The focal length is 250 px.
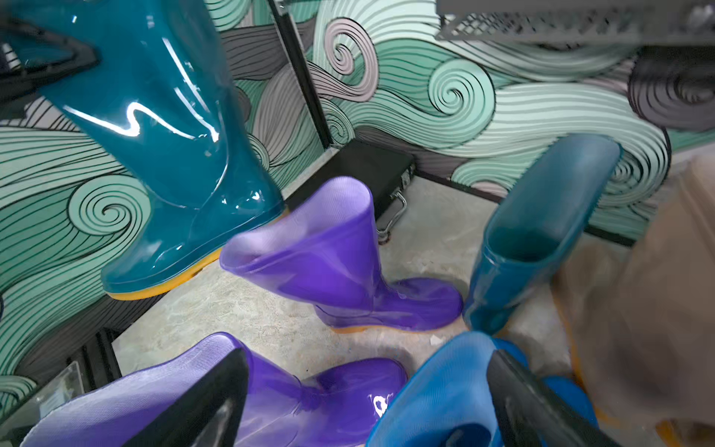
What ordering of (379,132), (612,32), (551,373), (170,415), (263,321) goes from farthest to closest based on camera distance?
1. (379,132)
2. (263,321)
3. (551,373)
4. (612,32)
5. (170,415)

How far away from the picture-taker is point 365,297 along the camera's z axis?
12.93 inches

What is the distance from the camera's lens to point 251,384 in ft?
0.612

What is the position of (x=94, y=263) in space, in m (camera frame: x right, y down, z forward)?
(-0.579, 0.085, 0.537)

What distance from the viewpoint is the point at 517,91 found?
0.431 m

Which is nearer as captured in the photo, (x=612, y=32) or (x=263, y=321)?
(x=612, y=32)

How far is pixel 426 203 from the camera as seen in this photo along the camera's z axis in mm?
588

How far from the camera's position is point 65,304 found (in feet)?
1.716

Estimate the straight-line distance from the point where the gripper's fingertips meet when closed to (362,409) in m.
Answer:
0.308

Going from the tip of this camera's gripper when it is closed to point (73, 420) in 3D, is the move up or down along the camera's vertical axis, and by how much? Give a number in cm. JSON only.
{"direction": "down", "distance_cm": 8.2}

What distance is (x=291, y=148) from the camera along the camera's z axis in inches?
31.51

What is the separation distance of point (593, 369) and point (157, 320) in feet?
2.495

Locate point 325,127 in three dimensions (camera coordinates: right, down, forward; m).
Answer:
(-0.125, -0.292, 0.834)

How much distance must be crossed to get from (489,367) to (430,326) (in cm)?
33.3

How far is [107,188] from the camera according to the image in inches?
20.16

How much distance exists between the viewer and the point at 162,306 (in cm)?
56.2

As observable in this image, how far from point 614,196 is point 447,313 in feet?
1.138

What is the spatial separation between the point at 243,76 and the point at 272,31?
0.132 metres

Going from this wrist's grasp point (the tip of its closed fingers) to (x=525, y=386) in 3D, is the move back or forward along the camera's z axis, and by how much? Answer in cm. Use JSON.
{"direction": "back", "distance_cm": 2.1}

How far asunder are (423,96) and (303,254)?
0.454 meters

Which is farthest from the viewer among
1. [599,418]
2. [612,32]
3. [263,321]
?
[263,321]

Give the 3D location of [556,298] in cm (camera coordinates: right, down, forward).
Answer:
(30.9, 11.5, 40.0)

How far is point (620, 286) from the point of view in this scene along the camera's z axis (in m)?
0.266

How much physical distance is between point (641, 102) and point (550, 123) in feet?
0.347

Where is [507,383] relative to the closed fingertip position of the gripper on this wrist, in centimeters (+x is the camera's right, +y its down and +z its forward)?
(4.7, -0.1, -1.3)

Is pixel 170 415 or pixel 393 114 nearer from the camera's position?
pixel 170 415

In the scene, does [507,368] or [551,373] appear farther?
[551,373]
